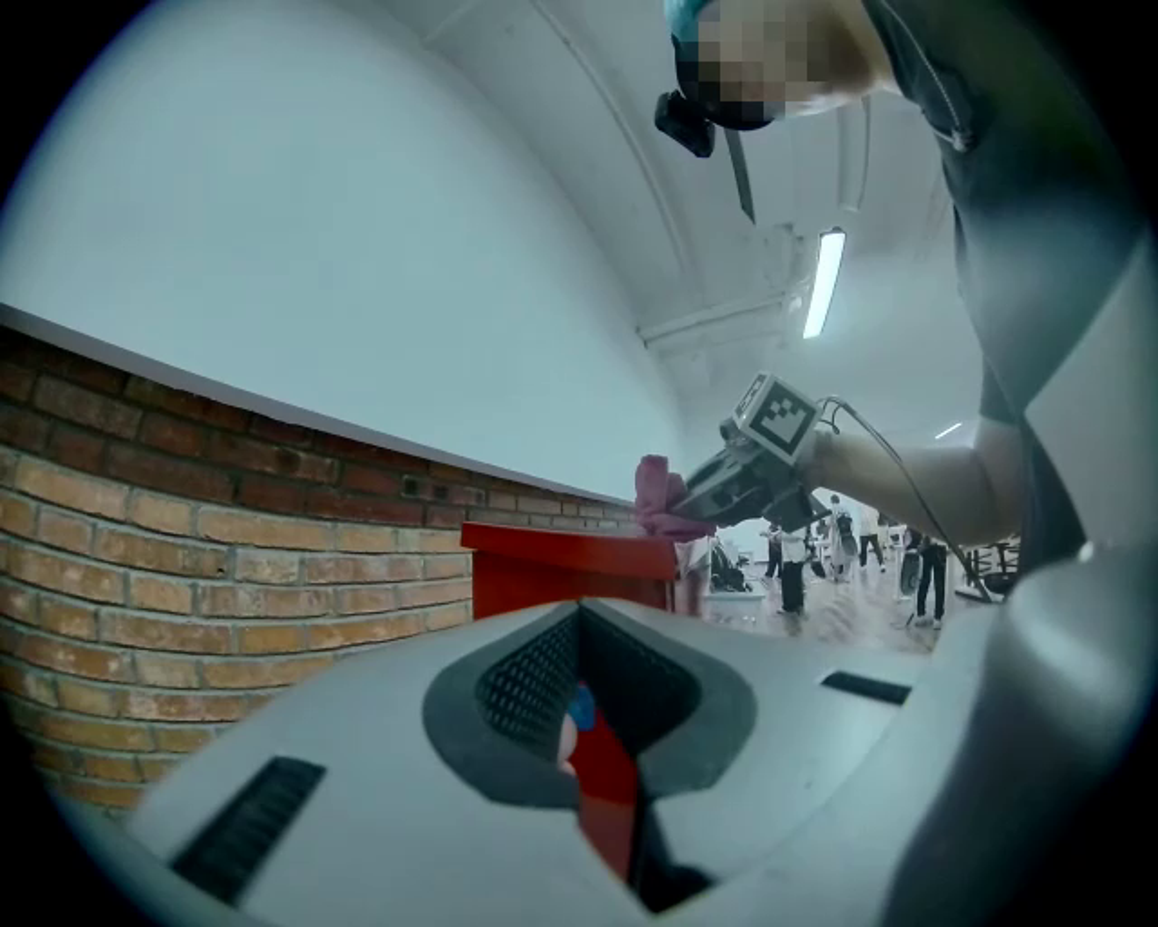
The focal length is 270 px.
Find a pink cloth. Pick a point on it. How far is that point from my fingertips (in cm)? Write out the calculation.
Where the fingertips would meet: at (598, 589), depth ≈ 11.0 cm
Pink cloth: at (657, 487), depth ≈ 28.8 cm
Forward = object depth - fingertip depth = 28.8 - 11.0 = 17.8 cm
Right of the fingertips ≈ 7.6 cm
Down from the fingertips ≈ -2.7 cm
Total distance = √(forward² + right² + down²) = √(17.8² + 7.6² + (-2.7)²) = 19.5 cm
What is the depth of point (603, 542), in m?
0.166
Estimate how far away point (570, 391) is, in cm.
96.5
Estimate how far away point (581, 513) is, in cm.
114.0
